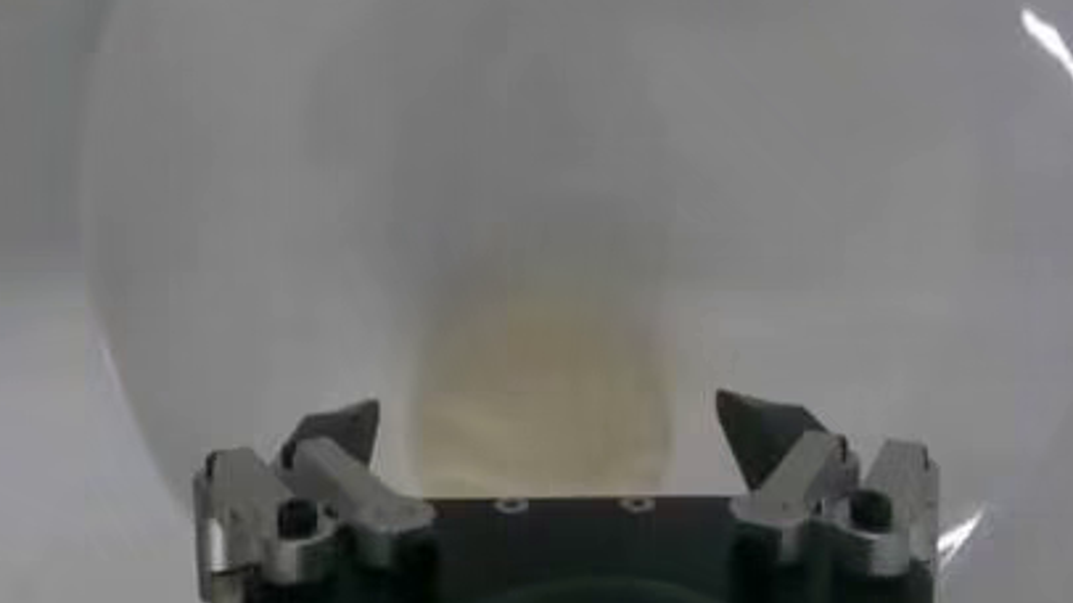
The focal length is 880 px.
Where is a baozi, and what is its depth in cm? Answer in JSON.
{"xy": [543, 390], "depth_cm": 27.5}
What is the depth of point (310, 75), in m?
0.246
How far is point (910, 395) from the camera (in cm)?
30.0
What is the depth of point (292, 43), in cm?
24.3
